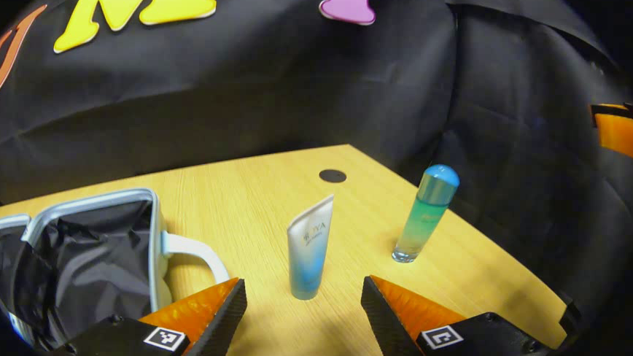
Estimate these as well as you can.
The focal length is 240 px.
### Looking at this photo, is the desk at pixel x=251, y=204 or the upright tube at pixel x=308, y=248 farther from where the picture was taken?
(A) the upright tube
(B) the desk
B

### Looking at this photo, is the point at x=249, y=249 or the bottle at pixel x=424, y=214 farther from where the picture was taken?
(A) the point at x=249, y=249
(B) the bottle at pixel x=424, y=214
A

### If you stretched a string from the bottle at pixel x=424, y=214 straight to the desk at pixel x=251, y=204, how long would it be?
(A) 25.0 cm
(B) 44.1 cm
A

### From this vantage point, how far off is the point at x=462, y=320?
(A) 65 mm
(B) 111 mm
A

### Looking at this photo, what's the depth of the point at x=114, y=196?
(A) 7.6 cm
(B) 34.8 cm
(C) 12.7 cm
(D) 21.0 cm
D

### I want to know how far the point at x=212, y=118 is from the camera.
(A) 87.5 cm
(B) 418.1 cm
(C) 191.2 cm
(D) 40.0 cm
D

